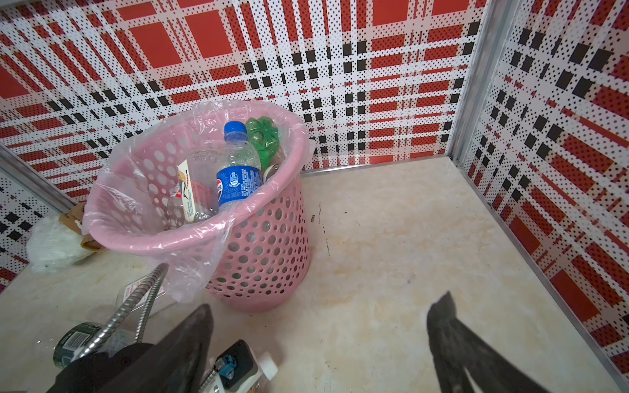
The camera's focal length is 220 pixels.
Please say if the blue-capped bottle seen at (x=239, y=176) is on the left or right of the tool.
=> left
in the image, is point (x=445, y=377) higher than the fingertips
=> no
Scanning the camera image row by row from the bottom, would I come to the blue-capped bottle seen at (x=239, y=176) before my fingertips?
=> no
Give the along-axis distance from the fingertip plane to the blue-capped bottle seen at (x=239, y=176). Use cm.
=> 18.7
